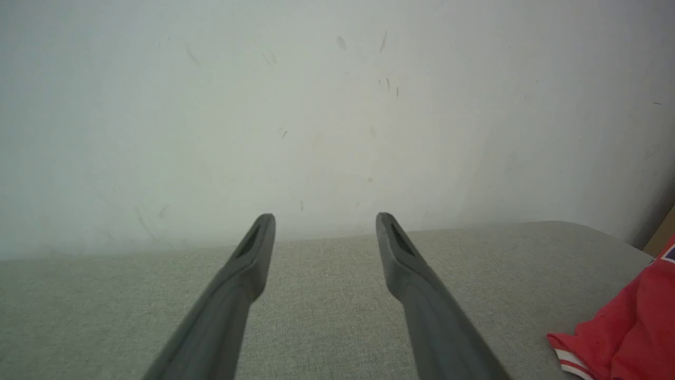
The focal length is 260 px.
I need to know: is the surface at x=196, y=360 nearer the camera than the scuffed white wall at x=316, y=105 is?
Answer:
yes
Give the 3D distance separating the surface at x=176, y=289 and the scuffed white wall at x=316, y=105. A rough figure will do. Say it as you would aloud.
Answer:
three hundred one millimetres
Please identify which of the surface at x=157, y=247 and the surface at x=120, y=286 is nearest the camera.
Answer:
the surface at x=120, y=286
Given the surface at x=184, y=182 and the surface at x=176, y=289, return the one closer to the camera.
Answer:
the surface at x=176, y=289
How far does the surface at x=184, y=182 sit from the surface at x=157, y=247? A rough figure will do. Say it as you would aloud.
Answer:
one hundred thirty-nine millimetres
Range to the surface at x=158, y=174? A rough figure will do. Say it as you would aloud.
Answer:
four hundred three millimetres
Tell me how far into the scene the surface at x=441, y=32 sits, measured from the camera. A rough figure will do. Say it as you would aloud.
Answer:
three hundred ninety-seven millimetres
I'd like to know the distance between the surface at x=196, y=360 and the surface at x=120, y=286. A rough figure will do. Say it as you would aloud.
Answer:
two hundred ninety-six millimetres
